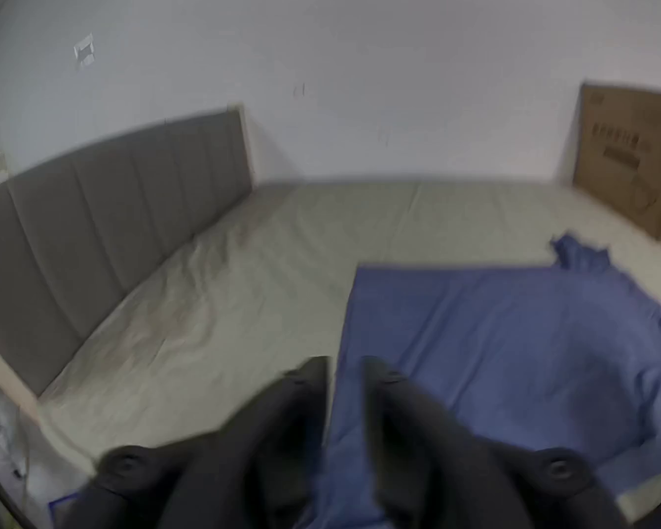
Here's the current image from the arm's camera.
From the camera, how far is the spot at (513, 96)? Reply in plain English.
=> The estimated depth of the spot at (513, 96) from the camera is 31.9 in.
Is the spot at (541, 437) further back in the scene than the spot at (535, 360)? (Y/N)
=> N.
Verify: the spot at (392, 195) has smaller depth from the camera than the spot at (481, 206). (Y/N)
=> N.
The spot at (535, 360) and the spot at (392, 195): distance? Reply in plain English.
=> As the crow flies, the spot at (535, 360) to the spot at (392, 195) is 27.8 in.
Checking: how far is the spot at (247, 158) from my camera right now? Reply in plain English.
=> Relative to the camera, the spot at (247, 158) sits at a depth of 42.4 in.
